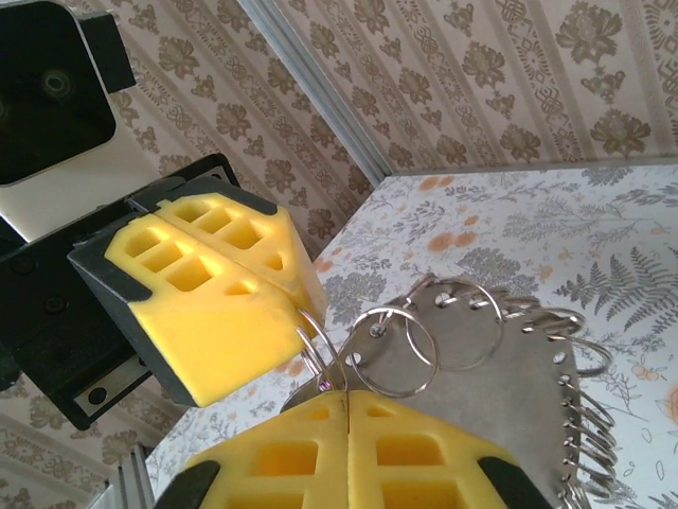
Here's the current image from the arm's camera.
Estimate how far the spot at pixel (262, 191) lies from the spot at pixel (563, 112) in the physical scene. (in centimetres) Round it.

About 53 cm.

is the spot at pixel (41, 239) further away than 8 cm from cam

Yes.

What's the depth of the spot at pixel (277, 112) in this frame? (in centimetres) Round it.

About 81 cm.

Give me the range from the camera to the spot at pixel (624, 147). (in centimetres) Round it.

About 53 cm.

